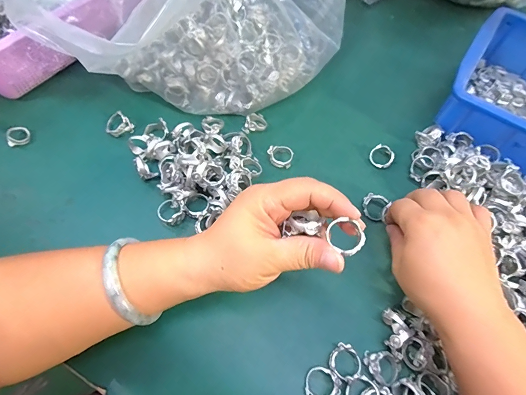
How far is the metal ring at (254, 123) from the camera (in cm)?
37.7
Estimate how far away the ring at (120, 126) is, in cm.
36.6
